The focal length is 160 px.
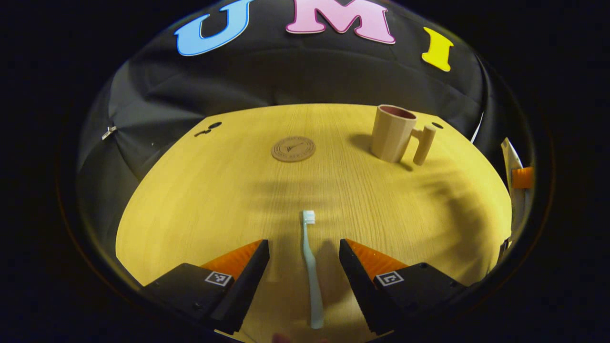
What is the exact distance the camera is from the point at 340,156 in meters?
0.30

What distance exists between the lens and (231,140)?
0.36 m

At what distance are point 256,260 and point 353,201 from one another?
0.532 ft

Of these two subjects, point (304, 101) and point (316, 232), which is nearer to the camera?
point (316, 232)

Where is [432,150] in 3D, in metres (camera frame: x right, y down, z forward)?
(0.353, -0.076, 0.306)

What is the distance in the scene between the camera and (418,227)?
16.9 centimetres

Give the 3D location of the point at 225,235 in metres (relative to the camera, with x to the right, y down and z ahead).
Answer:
(-0.110, 0.094, 0.175)

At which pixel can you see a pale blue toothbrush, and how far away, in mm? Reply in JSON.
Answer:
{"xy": [310, 267], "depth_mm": 143}

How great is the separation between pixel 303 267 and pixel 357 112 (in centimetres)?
53.1

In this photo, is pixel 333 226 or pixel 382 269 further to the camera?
pixel 333 226

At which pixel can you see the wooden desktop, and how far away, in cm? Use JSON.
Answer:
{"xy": [228, 190], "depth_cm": 23.6}

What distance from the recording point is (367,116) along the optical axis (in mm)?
450

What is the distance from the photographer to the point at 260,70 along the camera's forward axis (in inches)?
14.96

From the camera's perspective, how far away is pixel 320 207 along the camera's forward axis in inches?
8.28

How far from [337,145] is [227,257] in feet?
1.01

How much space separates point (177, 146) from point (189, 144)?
0.212 ft

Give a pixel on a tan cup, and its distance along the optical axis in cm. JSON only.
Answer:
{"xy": [393, 133], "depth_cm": 22.7}

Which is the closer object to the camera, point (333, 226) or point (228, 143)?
point (333, 226)

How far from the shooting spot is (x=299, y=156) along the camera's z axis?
11.67 inches

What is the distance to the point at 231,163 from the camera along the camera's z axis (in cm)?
29.1

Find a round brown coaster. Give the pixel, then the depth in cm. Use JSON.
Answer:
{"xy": [294, 149], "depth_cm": 31.5}
